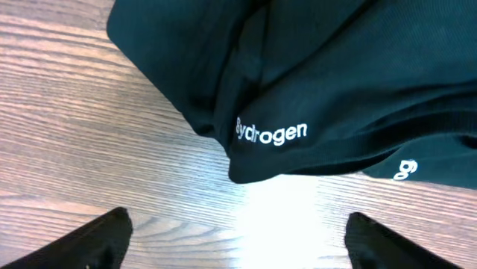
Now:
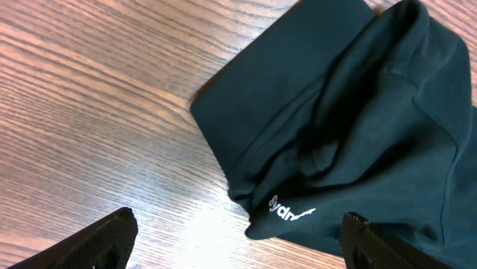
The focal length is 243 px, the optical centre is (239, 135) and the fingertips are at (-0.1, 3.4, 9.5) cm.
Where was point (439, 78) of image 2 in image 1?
out of view
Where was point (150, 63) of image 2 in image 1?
[76, 2]
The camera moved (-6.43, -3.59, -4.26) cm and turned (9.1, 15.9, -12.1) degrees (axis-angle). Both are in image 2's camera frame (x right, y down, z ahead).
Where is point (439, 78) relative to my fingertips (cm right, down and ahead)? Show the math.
In image 1: out of view, so can't triangulate
Depth by eye ≈ 19.3 cm
Right of the camera ≈ 16.1 cm
Down from the camera ≈ -4.6 cm
Offset = (right, down, depth) − fingertips = (16.1, -4.6, 19.3) − (-0.1, 3.4, 9.5) = (16.2, -8.0, 9.8) cm
Would closing now pinch that exact spot? no
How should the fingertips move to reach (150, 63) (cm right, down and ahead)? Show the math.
In image 1: (76, 2)
Lens distortion: small
Without the rotation = (76, 2) rotated by (-9.1, -15.9, 12.1) degrees = (13, -18)
Shift in x = 13 − 150 = -137 px
Pixels from centre = 13 − 239 = -226 px
Depth = (focal length × move right − pixels from centre × move ahead) / shift = (243 × (-6.43) − (-226) × (-4.26)) / (-137) = (-1562.49 − 962.76) / (-137) = -2525.25 / (-137) = 18.4 cm
Right of the camera = (x − centre x) × depth / focal length = (150 − 239) × 18.4 / 243 = -6.7 cm
Down from the camera = (y − centre y) × depth / focal length = (63 − 135) × 18.4 / 243 = -5.5 cm
Offset = (right, down, depth) − fingertips = (-6.7, -5.5, 18.4) − (-0.1, 3.4, 9.5) = (-6.6, -8.9, 8.9) cm
Would closing now pinch that exact spot? no
